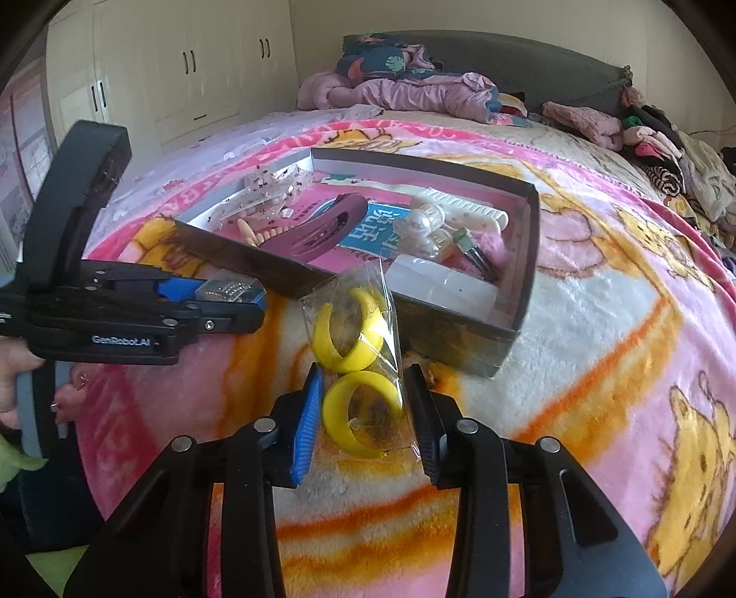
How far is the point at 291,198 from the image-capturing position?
0.846 ft

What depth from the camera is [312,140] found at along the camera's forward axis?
540 millimetres

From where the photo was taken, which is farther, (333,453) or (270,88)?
(270,88)

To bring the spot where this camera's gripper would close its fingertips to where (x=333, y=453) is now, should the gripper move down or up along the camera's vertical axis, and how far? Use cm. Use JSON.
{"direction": "down", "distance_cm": 3.5}

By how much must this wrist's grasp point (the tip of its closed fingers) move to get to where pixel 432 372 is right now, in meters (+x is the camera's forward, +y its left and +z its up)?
(0.014, -0.034, 0.000)

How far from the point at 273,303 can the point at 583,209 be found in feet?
1.290

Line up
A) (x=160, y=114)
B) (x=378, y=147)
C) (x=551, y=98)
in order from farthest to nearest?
(x=160, y=114)
(x=551, y=98)
(x=378, y=147)

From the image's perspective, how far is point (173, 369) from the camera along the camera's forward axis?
15.3cm

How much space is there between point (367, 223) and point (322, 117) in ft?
2.989

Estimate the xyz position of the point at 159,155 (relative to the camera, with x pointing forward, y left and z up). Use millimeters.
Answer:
(1487, 1552, 1105)

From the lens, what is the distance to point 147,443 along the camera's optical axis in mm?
116

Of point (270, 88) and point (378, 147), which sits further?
point (270, 88)

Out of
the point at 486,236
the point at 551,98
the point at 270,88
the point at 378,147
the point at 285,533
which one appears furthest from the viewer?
the point at 270,88

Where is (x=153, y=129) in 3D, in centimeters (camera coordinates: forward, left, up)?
(132.8, 155.0, 127.0)

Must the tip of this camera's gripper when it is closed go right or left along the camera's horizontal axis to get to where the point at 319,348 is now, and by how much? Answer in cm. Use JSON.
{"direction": "left", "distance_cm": 1.9}

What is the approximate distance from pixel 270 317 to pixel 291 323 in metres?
0.016

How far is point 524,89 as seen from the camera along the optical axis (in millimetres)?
1175

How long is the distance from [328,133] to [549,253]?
534 millimetres

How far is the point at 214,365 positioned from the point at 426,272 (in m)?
0.143

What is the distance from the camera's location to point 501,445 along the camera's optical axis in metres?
0.064

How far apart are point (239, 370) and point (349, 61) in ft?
5.225

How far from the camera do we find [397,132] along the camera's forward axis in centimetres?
54.7

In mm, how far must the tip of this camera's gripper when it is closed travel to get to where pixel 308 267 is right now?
67

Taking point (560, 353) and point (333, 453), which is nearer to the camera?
point (333, 453)

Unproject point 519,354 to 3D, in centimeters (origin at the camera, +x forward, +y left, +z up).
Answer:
(14.5, -9.0, -3.0)

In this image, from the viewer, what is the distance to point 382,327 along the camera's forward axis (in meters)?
0.107

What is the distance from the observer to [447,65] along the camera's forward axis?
133.2 cm
